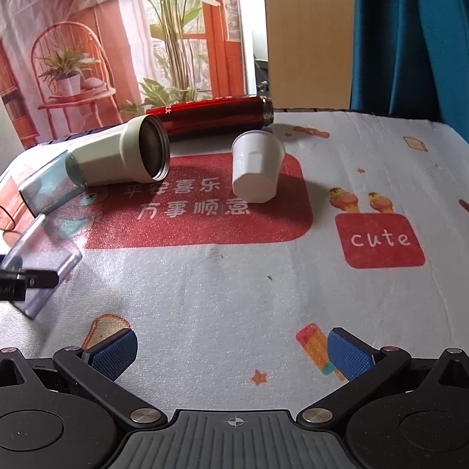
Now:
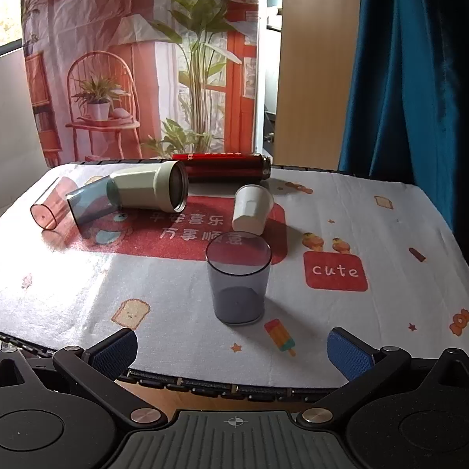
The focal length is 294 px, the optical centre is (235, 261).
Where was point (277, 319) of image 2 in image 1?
[313, 324]
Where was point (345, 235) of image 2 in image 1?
[382, 187]
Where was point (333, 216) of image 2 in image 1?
[361, 163]
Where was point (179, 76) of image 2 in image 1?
[151, 30]
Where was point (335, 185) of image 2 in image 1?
[354, 126]
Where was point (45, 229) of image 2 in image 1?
[5, 230]
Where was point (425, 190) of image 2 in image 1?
[457, 129]
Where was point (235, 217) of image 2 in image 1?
[235, 177]
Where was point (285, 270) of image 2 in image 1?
[314, 246]
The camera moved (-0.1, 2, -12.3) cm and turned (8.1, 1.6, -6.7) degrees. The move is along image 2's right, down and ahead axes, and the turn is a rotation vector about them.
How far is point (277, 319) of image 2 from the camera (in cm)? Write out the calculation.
In image 1: (313, 324)
Lens distortion: small
With the camera's turn undone = (313, 324) rotated by (-8.1, -1.6, 6.7) degrees = (297, 377)
Shift in y = 377 - 319 = 58 px
Pixels from centre = 377 - 261 = 116 px
Depth = (focal length · move down - pixels from centre · move ahead) / shift = (294 · 2 - 116 · (-12.3)) / 58 = (588 - (-1426.8)) / 58 = 2014.8 / 58 = 34.7 cm
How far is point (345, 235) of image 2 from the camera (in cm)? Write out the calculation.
In image 1: (382, 187)
Lens distortion: too large to triangulate
Depth ≈ 46.7 cm
